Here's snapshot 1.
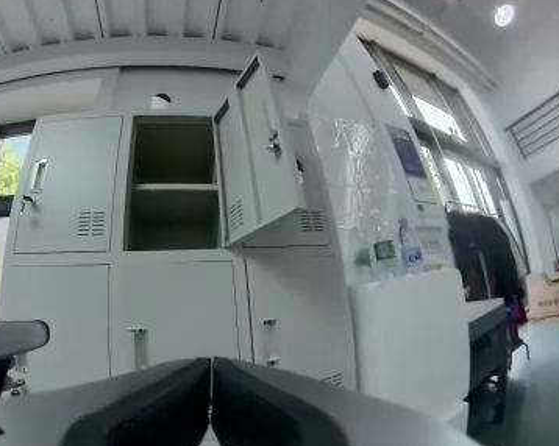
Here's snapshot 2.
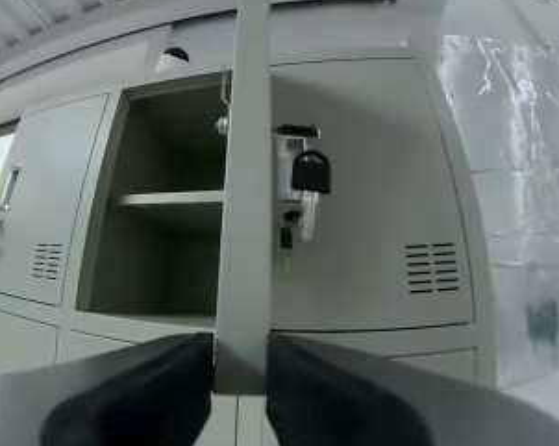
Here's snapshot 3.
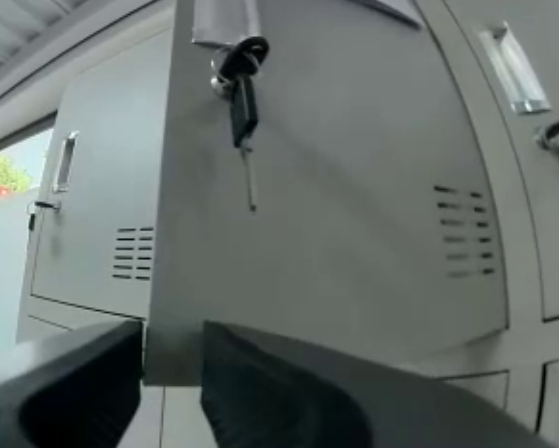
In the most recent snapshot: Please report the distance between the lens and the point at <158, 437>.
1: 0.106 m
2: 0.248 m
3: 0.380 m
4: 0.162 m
2: 0.248 m
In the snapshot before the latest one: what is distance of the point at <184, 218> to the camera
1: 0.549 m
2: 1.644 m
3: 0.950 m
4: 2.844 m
1: 0.549 m
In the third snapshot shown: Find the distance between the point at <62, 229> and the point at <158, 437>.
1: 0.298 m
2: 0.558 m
1: 0.298 m
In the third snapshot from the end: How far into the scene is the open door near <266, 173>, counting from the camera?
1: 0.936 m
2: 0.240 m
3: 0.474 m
3: 0.474 m
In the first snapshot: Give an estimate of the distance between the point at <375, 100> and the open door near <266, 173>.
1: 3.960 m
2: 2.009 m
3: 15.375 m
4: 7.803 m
2: 2.009 m
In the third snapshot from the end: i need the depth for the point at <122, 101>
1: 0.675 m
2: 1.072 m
2: 1.072 m
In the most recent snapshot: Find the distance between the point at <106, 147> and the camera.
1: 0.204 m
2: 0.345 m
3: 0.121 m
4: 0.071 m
2: 0.345 m
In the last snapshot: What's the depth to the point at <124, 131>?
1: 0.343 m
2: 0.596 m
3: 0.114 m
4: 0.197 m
1: 0.343 m
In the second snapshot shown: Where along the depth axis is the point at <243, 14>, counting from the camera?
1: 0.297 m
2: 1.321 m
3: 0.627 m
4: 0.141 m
4: 0.141 m
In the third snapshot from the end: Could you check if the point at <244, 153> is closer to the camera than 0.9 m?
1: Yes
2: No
1: Yes
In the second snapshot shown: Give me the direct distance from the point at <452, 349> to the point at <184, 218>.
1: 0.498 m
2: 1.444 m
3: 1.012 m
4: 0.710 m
1: 0.498 m
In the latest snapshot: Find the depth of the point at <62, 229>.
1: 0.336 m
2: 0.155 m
1: 0.336 m
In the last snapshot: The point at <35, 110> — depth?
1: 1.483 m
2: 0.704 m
1: 1.483 m
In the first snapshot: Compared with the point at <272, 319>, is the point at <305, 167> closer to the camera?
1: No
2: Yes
1: No
